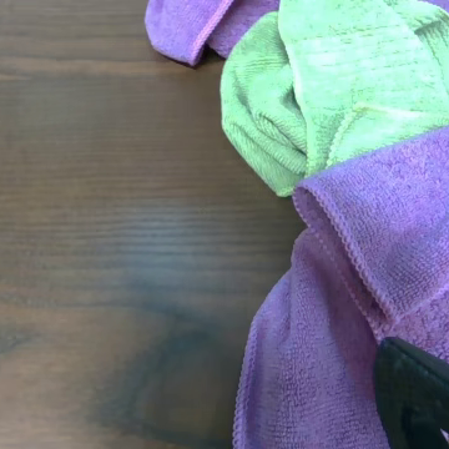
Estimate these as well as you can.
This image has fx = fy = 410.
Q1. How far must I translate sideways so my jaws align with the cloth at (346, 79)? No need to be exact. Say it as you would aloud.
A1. right ninety-two millimetres

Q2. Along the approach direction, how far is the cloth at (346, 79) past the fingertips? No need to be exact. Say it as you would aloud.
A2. one hundred fifty-six millimetres

